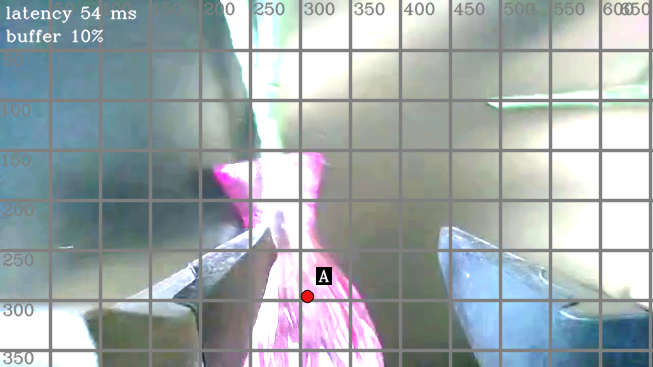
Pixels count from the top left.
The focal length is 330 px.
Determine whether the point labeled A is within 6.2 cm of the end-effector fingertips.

Yes

